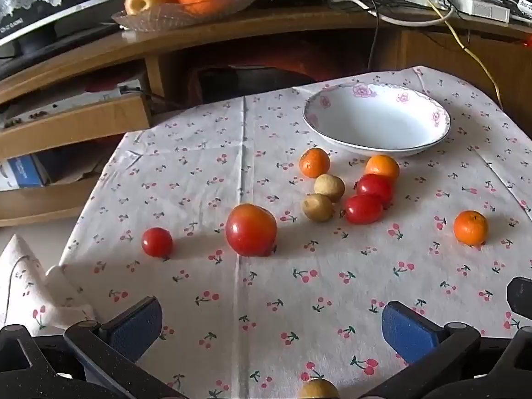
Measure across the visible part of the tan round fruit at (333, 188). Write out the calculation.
Physical size ≈ 2.9 cm
Edge pixels: (316, 179), (343, 193)
Apparent size = sqrt((343 - 316)^2 + (193 - 179)^2) = 30 px
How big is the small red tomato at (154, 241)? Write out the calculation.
Physical size ≈ 2.8 cm
Edge pixels: (141, 240), (173, 244)
Apparent size = sqrt((173 - 141)^2 + (244 - 240)^2) = 32 px
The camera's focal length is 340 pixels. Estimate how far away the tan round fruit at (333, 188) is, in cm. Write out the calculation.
Distance from the camera = focal length * physical size / apparent size = 340 * 2.9 / 30 = 32.9 cm
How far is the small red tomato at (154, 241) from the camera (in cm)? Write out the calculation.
Distance from the camera = focal length * physical size / apparent size = 340 * 2.8 / 32 = 29.7 cm
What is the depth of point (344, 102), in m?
0.446
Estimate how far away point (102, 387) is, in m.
0.062
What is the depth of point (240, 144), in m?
0.422
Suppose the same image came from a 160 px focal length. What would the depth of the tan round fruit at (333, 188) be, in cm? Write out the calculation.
Distance from the camera = focal length * physical size / apparent size = 160 * 2.9 / 30 = 15.5 cm
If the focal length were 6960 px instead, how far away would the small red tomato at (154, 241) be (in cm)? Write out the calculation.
Distance from the camera = focal length * physical size / apparent size = 6960 * 2.8 / 32 = 609.0 cm
